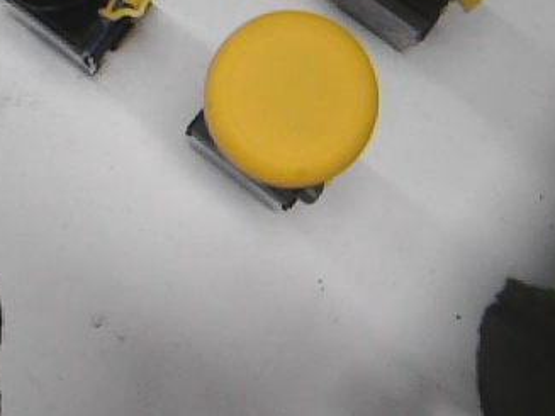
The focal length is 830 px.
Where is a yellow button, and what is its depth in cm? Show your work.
Position in the image: (292, 84)
Endpoints: (230, 37), (352, 160)
Apparent span = √((352 − 230)² + (160 − 37)²) = 173 px
True span ≈ 3.7 cm
Distance from the camera = focal length × true span / apparent span = 830 × 3.7 / 173 = 17.8 cm
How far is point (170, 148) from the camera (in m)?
0.250
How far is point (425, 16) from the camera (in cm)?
22.9
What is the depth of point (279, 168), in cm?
17.6
